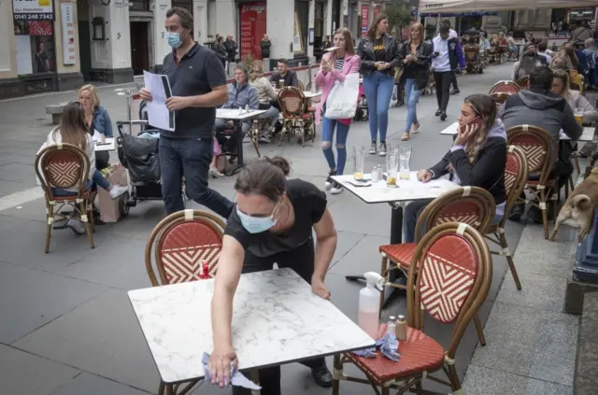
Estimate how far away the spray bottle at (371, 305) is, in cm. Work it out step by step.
Opposite edges: (372, 271), (367, 333)
Physical size ~ 29.0 cm
Size in the image = sqrt((372 - 367)**2 + (333 - 271)**2) = 62 px
Focal length ~ 620 px
Distance = focal length * physical size / size in the image = 620 * 29.0 / 62 = 290.0 cm
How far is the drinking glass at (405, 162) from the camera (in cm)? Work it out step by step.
Opposite edges: (405, 145), (403, 179)
Physical size ~ 26.1 cm
Size in the image = sqrt((405 - 403)**2 + (179 - 145)**2) = 34 px
Distance = focal length * physical size / size in the image = 620 * 26.1 / 34 = 475.9 cm
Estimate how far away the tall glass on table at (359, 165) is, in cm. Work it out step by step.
Opposite edges: (359, 145), (358, 179)
Physical size ~ 28.7 cm
Size in the image = sqrt((359 - 358)**2 + (179 - 145)**2) = 34 px
Distance = focal length * physical size / size in the image = 620 * 28.7 / 34 = 523.4 cm
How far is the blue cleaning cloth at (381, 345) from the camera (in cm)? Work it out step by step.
Opposite edges: (353, 352), (400, 358)
Physical size ~ 21.7 cm
Size in the image = sqrt((400 - 353)**2 + (358 - 352)**2) = 47 px
Distance = focal length * physical size / size in the image = 620 * 21.7 / 47 = 286.3 cm
